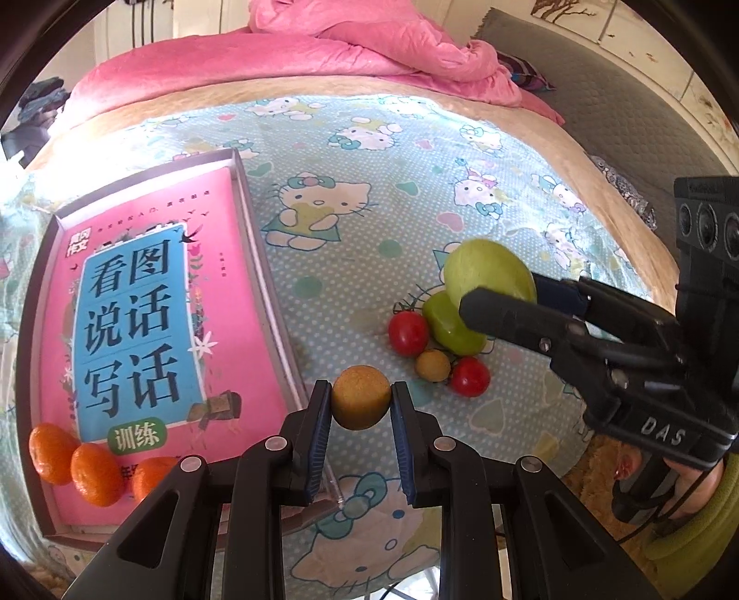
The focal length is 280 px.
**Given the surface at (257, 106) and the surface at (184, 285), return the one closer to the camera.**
the surface at (184, 285)

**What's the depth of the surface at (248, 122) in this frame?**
317 mm

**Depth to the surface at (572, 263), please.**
304 mm

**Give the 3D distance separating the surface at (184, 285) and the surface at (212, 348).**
57 mm

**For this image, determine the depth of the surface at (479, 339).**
192 mm

